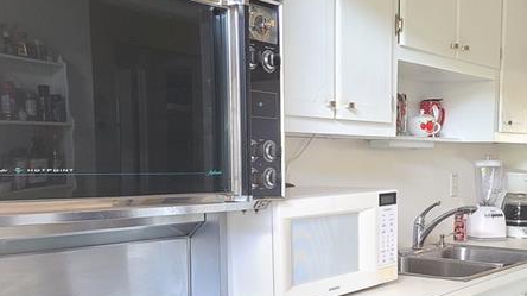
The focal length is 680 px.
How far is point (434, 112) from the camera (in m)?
2.760
